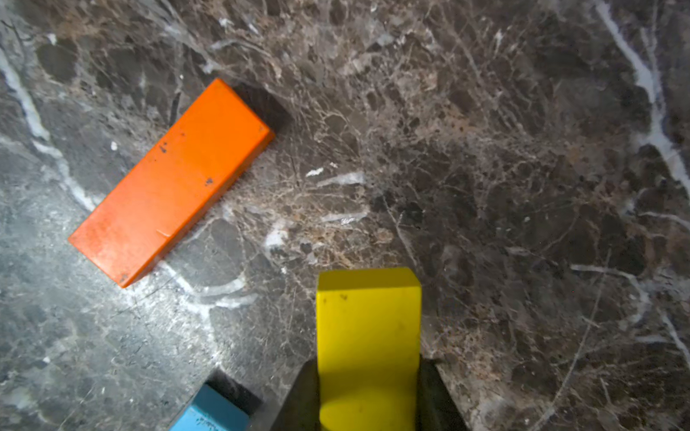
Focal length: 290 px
Please tell me the depth of the yellow block at column 367, row 324 as seen from the camera. Use cm. approximately 8.2 cm
Give me the depth of the surface at column 283, row 411. Use cm. approximately 7.3 cm
Measure the surface at column 603, row 134 to the yellow block at column 367, row 324, straight line. Use cm. approximately 16.2 cm
What distance is the surface at column 381, row 242 from the camera at (cm)? approximately 14.7 cm
Please tell me the depth of the surface at column 100, row 296 as seen from the camera. Use cm. approximately 14.4 cm
